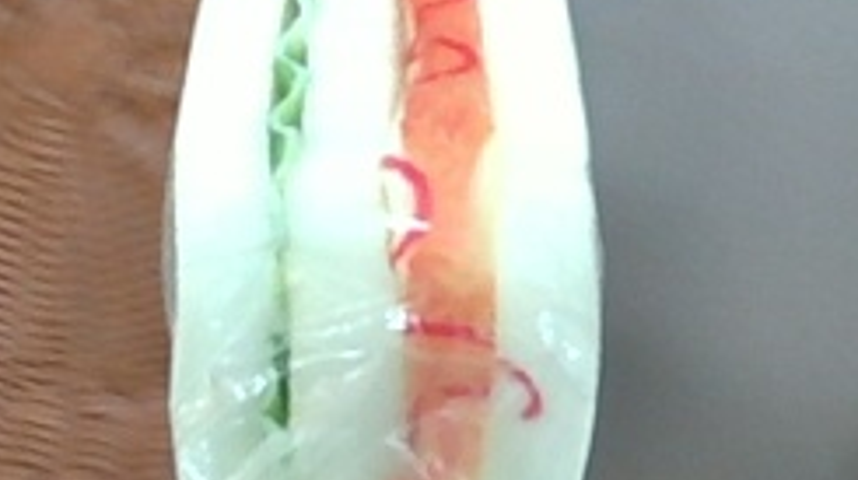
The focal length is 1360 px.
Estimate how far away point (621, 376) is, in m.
0.438
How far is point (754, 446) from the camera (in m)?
0.437
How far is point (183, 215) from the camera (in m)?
0.159
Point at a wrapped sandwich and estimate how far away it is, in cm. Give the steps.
Pixel: (383, 348)
Edges: (173, 434), (590, 434)
Size in the image = 590 − 173 = 417 px
Actual size ≈ 4.5 cm
Depth = focal length × actual size / size in the image = 1360 × 4.5 / 417 = 14.7 cm
